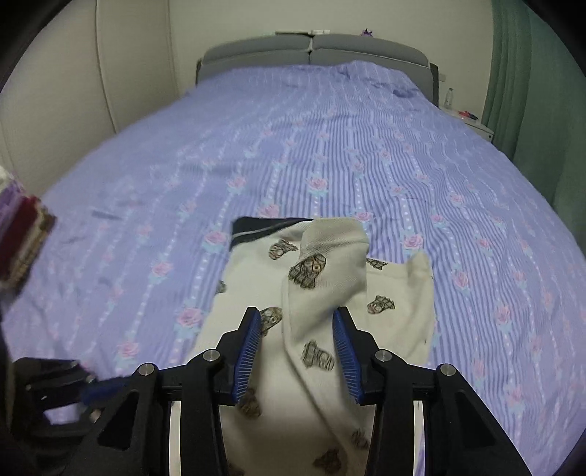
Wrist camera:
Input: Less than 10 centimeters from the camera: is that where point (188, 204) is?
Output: no
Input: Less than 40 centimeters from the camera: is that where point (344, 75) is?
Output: no
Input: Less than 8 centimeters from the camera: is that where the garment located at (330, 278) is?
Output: no
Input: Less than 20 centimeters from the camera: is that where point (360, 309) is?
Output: yes
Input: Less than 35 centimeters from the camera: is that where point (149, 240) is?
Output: yes
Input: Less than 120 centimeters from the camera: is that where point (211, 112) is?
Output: yes
